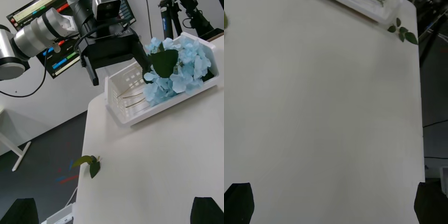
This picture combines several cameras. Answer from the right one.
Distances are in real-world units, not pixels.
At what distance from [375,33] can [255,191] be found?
25.51 inches

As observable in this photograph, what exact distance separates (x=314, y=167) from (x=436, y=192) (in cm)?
29.5

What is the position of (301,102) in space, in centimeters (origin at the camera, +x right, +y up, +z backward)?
(-7.9, 2.3, -42.3)

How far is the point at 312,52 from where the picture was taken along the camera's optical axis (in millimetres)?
513

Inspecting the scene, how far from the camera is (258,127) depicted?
1.181 feet

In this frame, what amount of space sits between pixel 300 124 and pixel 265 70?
0.16 m

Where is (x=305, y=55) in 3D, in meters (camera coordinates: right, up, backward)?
(-0.084, 0.158, -0.499)

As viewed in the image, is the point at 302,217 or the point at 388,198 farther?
the point at 388,198

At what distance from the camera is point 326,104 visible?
0.45m

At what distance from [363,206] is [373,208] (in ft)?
0.07

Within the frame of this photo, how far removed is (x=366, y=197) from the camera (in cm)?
37.6

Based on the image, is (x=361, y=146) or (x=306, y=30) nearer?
(x=361, y=146)

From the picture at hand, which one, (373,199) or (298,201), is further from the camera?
(373,199)

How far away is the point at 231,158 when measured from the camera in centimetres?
31.9

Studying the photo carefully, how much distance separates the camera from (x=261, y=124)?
0.36m

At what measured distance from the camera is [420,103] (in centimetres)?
58.3

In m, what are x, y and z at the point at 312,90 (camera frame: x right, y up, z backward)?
(-0.058, 0.055, -0.452)

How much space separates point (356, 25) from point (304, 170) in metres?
0.56

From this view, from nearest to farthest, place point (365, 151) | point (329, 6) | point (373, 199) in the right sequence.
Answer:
point (373, 199), point (365, 151), point (329, 6)

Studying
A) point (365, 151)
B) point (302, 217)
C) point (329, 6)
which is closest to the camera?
point (302, 217)

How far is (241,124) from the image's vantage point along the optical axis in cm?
35.1

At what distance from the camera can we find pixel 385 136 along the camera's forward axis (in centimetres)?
46.8

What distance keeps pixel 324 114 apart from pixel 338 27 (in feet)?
1.19
